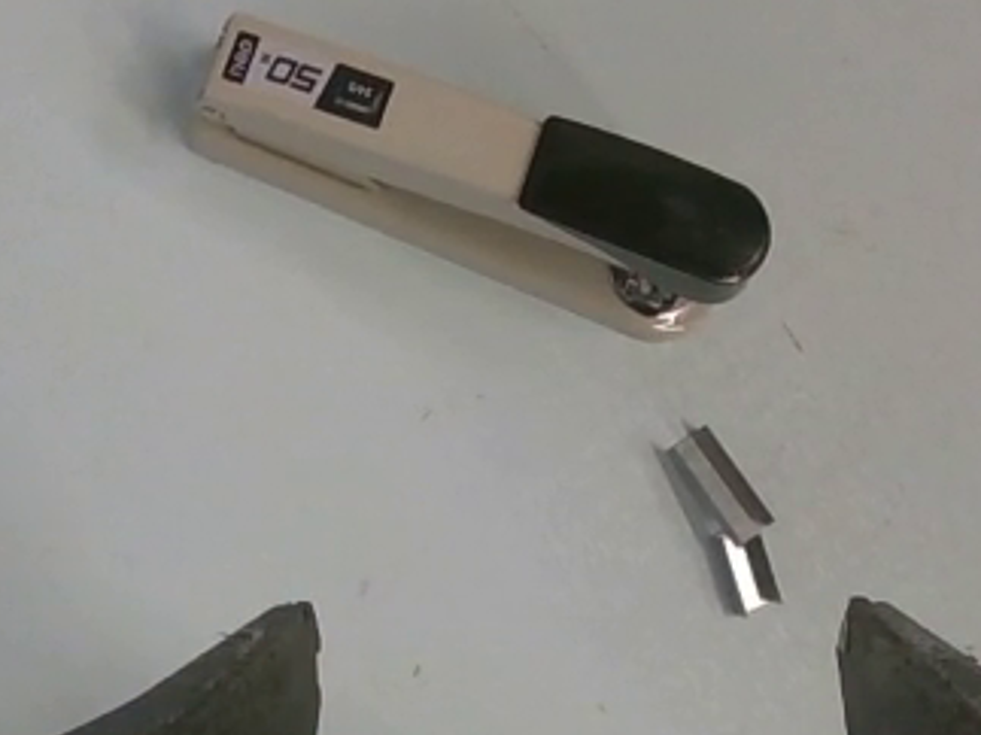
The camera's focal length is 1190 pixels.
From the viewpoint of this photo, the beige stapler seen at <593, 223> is 29 cm away.
